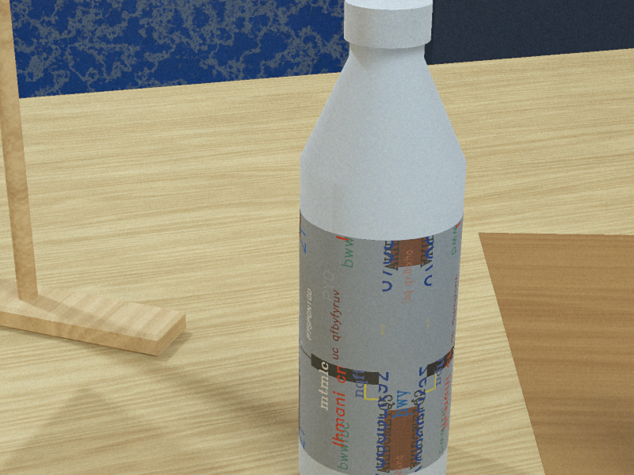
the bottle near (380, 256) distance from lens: 15.6 inches.
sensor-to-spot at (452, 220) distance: 16.0 inches.
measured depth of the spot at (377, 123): 15.3 inches.
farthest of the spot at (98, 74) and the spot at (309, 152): The spot at (98, 74).
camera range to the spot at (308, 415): 17.3 inches.
